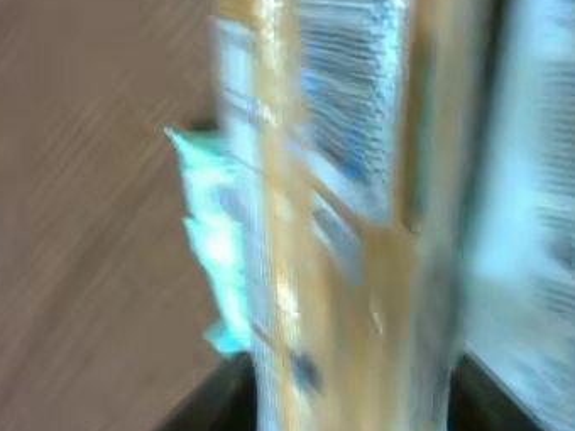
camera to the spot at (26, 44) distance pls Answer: 23.1cm
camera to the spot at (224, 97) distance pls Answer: 19.9cm
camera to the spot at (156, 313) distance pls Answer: 24.9cm
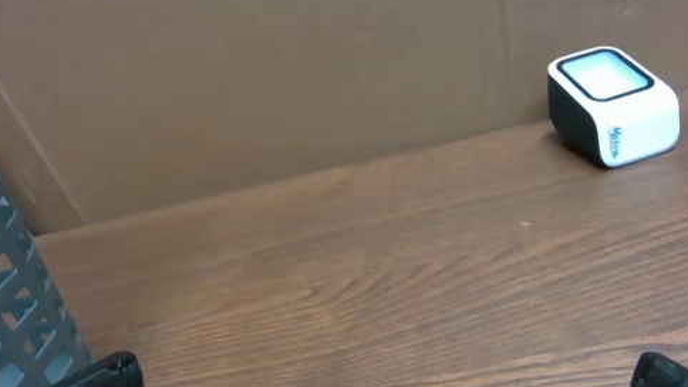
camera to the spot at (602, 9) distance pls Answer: 54.0cm
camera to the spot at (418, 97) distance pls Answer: 60.5cm
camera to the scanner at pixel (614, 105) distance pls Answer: 43.5cm
